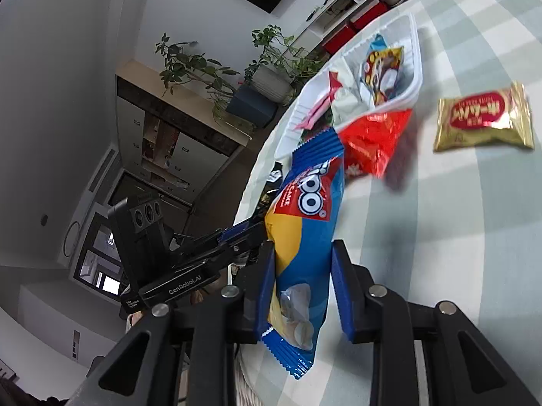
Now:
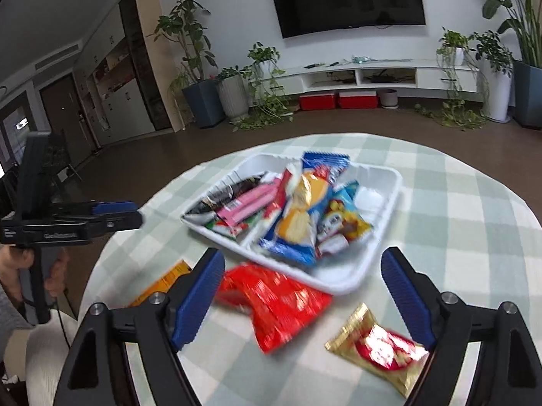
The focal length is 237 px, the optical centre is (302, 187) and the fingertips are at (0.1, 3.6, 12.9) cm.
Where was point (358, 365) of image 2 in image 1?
[468, 146]
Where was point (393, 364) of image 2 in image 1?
[488, 116]
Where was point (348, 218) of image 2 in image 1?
[384, 55]
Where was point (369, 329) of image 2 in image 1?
[453, 107]
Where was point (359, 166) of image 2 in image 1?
[379, 30]
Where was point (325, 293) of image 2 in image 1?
[404, 110]
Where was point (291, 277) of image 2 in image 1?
[371, 116]
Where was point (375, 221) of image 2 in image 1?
[410, 50]
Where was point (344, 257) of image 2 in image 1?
[403, 83]
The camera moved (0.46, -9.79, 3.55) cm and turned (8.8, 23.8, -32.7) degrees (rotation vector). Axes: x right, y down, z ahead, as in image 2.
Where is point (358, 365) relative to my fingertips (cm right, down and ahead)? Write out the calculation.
In image 1: (468, 146)
Lens distortion: too large to triangulate
Estimated depth ≈ 15.1 cm
Right of the camera ≈ 4.6 cm
Down from the camera ≈ 14.7 cm
Offset = (right, down, depth) - fingertips = (4.6, 14.7, 15.1) - (0.1, 3.6, 12.9) = (4.5, 11.1, 2.2) cm
Would the fingertips close on that exact spot? no
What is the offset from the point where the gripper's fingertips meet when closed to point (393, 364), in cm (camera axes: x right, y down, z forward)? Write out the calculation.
In image 1: (488, 116)
Lens distortion: too large to triangulate
Estimated depth ≈ 13.1 cm
Right of the camera ≈ 6.9 cm
Down from the camera ≈ 13.3 cm
Offset = (right, down, depth) - fingertips = (6.9, 13.3, 13.1) - (0.1, 3.6, 12.9) = (6.8, 9.7, 0.2) cm
Would the fingertips close on that exact spot? no
